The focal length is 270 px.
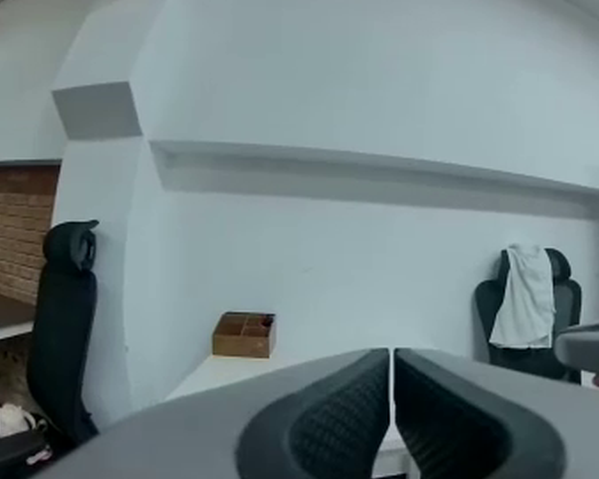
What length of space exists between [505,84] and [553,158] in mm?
450

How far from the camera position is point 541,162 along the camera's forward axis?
0.864 meters

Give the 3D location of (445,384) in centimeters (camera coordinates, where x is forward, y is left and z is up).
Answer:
(7.1, -4.2, -4.7)

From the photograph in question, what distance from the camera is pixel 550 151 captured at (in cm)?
86.0

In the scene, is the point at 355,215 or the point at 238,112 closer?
the point at 238,112

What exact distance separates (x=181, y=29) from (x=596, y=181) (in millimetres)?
2225

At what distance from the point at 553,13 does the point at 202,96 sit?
2.230 m

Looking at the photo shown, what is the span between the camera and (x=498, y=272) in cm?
97.4

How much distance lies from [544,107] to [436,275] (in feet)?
3.474

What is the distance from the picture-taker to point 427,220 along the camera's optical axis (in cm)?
107.1

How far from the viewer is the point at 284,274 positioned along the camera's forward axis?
1.101 metres

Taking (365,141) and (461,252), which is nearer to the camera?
(365,141)

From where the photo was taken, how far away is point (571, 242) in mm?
992

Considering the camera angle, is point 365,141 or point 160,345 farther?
point 160,345

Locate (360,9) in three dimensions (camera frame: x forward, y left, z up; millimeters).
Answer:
(967, -212, 1064)

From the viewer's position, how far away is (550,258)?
0.856 metres

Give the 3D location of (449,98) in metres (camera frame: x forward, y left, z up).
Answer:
(0.915, -0.608, 0.608)

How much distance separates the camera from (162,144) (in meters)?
1.043

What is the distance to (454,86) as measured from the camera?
915 millimetres

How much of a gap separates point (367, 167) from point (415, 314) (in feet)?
2.217

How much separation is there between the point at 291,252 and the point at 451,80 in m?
1.026
